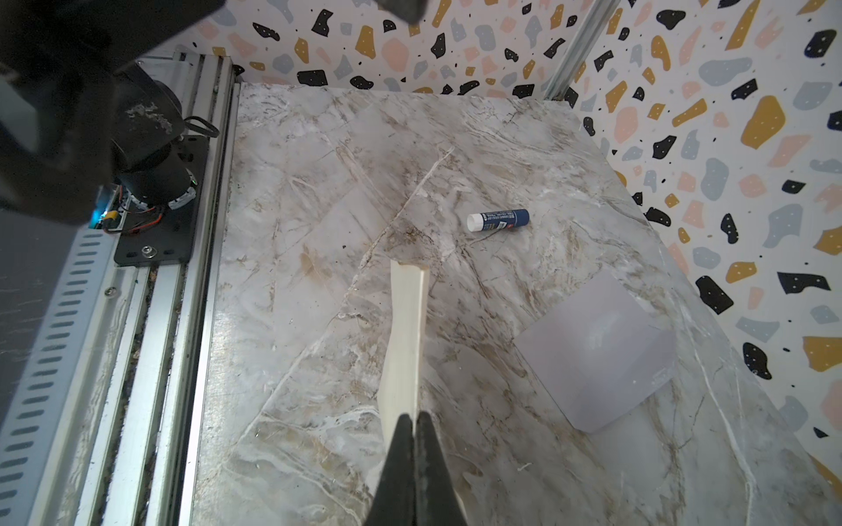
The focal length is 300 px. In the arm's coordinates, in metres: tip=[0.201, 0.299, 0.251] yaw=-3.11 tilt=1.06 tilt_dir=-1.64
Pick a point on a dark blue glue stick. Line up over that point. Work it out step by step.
Dark blue glue stick: pixel (507, 218)
Going straight down, the gripper lands at: (364, 456)
Gap right in the picture ≈ 0.188 m
Gap up in the picture ≈ 0.288 m
Picture right, in the arm's axes = (cos(yaw), sin(yaw)) = (cos(-3.11), sin(-3.11)) = (-1.000, -0.032)
Picture up, in the arm's axes = (-sin(yaw), cos(yaw)) = (0.032, -1.000)
Move = gap right × picture right + gap up × picture up = 0.188 × (-1.000, -0.032) + 0.288 × (0.032, -1.000) = (-0.179, -0.294) m
Goal = tip + move = (0.201, 0.299) + (-0.179, -0.294) = (0.022, 0.005) m
Length of the move = √((-0.179)² + (-0.294)²) = 0.344 m
Already lined up (within 0.02 m)? 0.344 ≥ 0.02, so no
